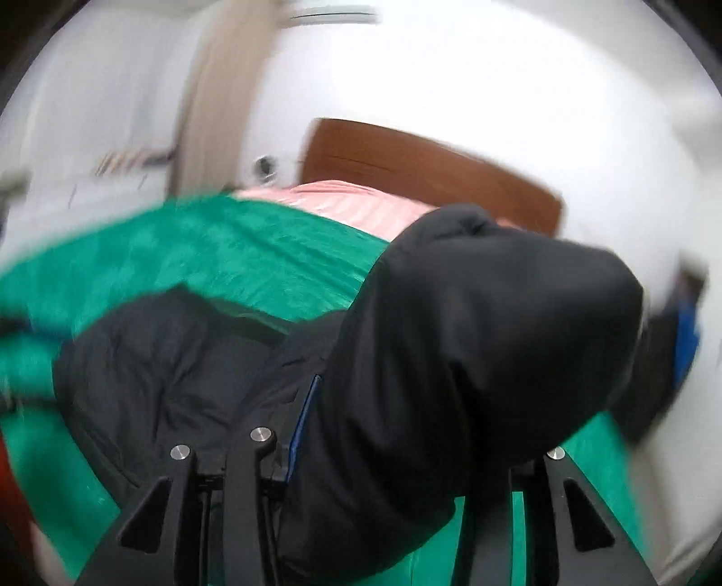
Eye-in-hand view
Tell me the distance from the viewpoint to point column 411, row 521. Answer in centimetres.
That's 6.2 centimetres.

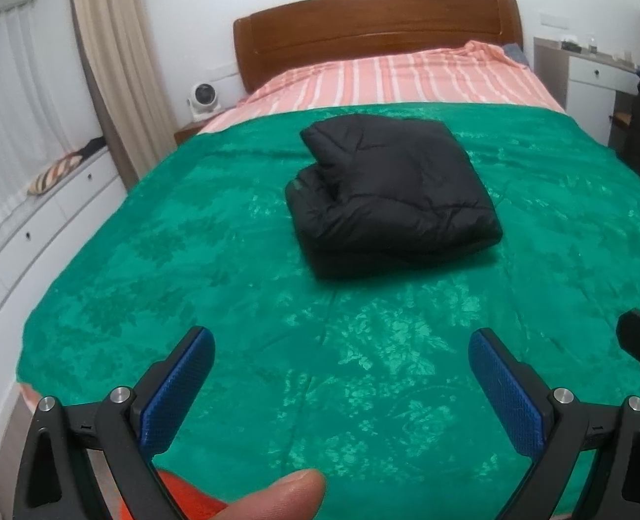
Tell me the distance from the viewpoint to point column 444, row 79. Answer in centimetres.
That's 124.0 centimetres.

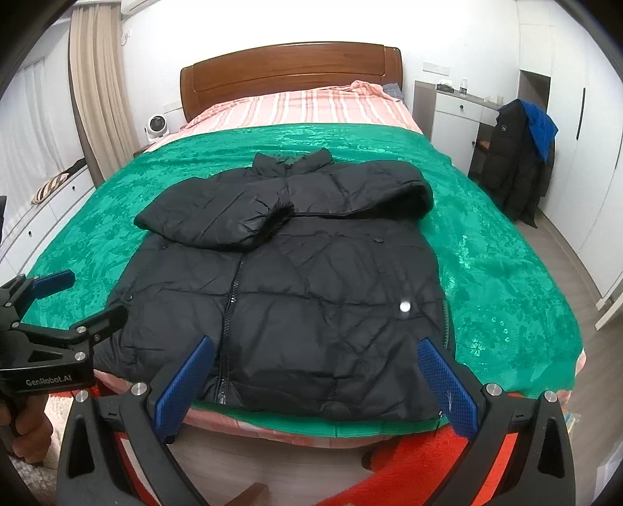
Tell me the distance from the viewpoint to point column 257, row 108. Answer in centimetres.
That's 135.9 centimetres.

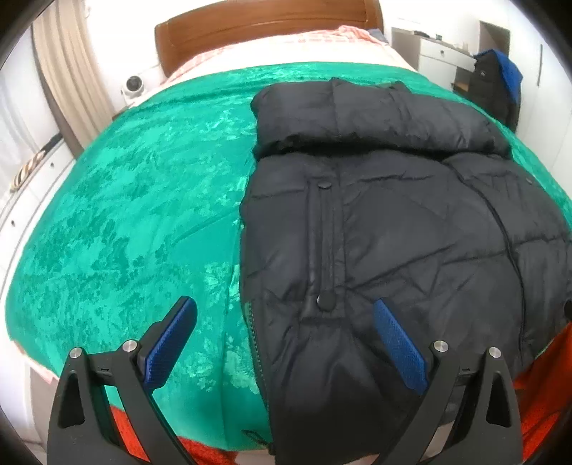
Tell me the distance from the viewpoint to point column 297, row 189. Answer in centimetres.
That's 22.3 centimetres.

